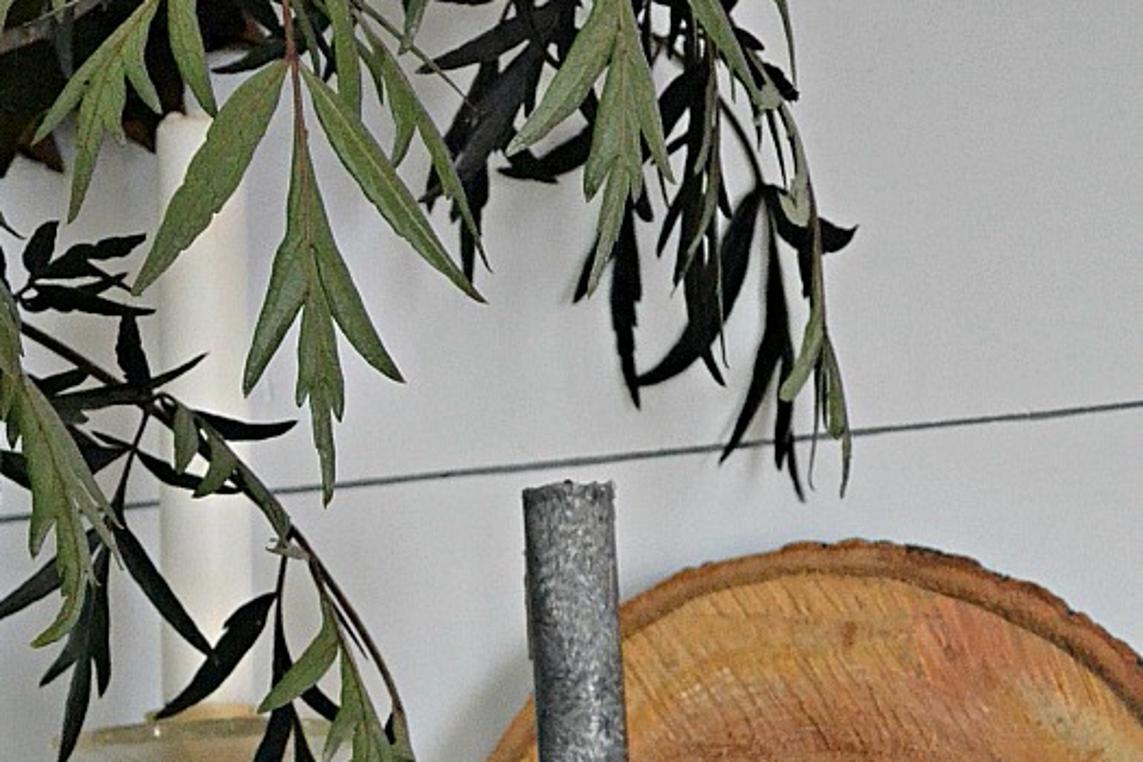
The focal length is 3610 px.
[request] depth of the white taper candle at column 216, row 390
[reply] 1015 mm.
